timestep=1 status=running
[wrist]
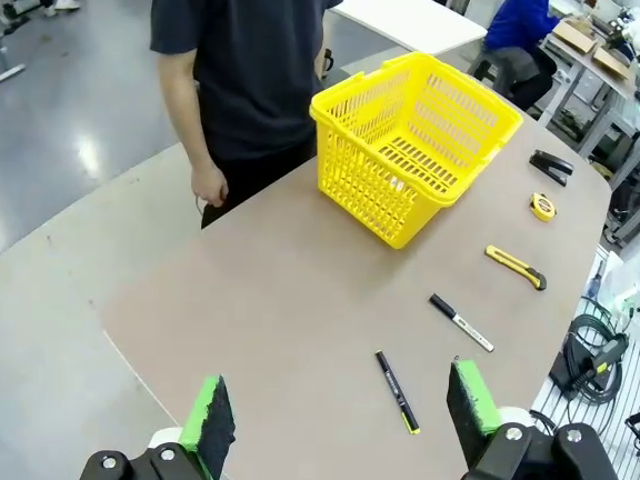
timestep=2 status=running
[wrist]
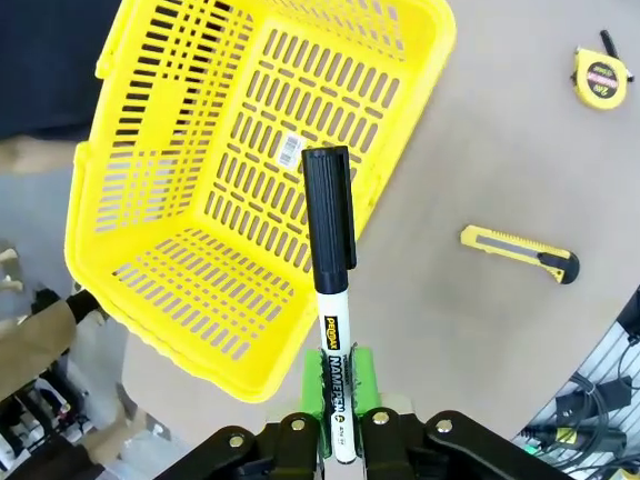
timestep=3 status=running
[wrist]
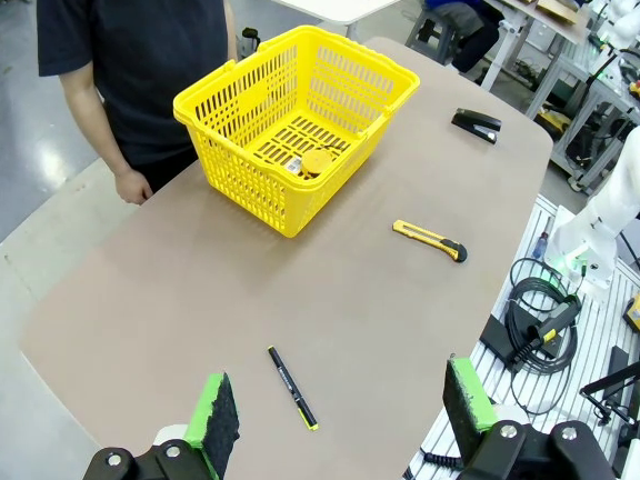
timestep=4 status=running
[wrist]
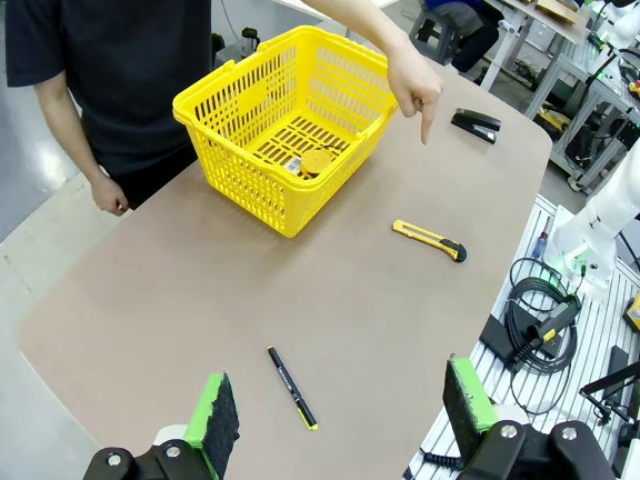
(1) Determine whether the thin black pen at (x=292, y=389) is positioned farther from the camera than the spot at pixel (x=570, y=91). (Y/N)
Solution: N
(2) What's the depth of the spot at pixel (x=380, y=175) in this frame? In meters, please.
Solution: 0.78
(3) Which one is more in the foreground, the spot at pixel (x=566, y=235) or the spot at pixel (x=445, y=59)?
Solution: spot at pixel (x=566, y=235)
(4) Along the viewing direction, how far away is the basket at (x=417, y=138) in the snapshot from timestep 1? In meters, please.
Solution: 0.85
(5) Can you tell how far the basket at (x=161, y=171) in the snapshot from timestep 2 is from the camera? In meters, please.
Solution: 0.42
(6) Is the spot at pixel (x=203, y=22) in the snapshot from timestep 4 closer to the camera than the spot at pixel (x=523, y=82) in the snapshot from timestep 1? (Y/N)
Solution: Y
